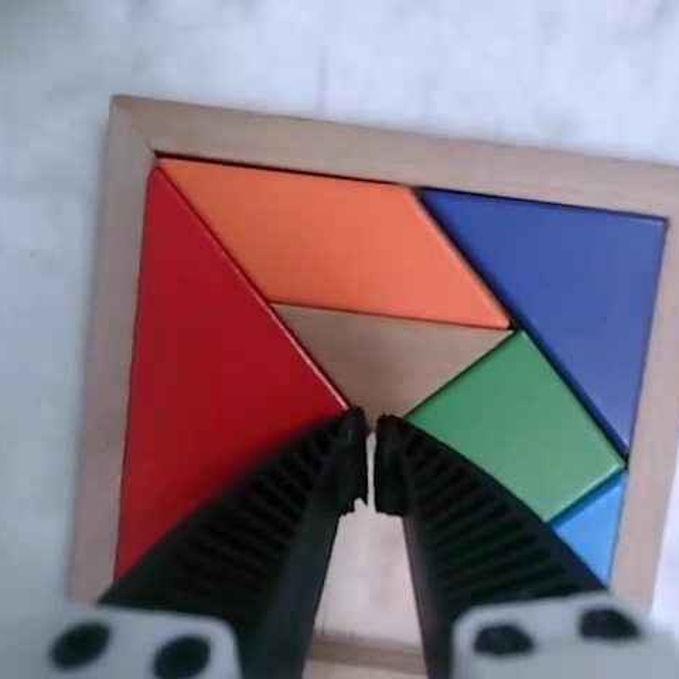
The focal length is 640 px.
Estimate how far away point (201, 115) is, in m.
0.123
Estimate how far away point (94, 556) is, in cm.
13.6
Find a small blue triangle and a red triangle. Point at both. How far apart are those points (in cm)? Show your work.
Small blue triangle: at (589, 526), depth ≈ 13.1 cm
Red triangle: at (225, 382), depth ≈ 12.9 cm
Offset in the image plane ≈ 7.9 cm
Depth offset = 13.1 - 12.9 = 0.2 cm
Total distance = √(offset in the image plane² + depth offset²) = √(7.9² + 0.2²) = 7.9 cm
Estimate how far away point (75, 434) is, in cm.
14.0
